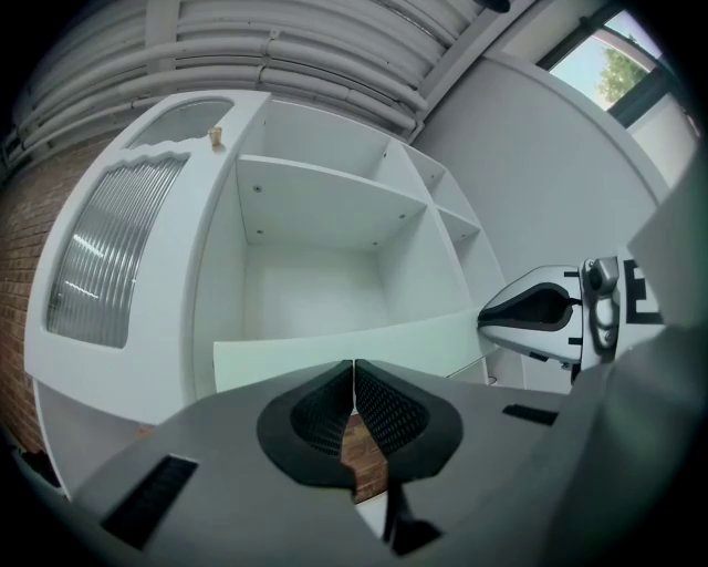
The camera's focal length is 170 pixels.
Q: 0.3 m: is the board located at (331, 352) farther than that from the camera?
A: No.
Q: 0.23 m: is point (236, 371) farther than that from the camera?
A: No.
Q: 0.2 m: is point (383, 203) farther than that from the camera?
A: Yes.
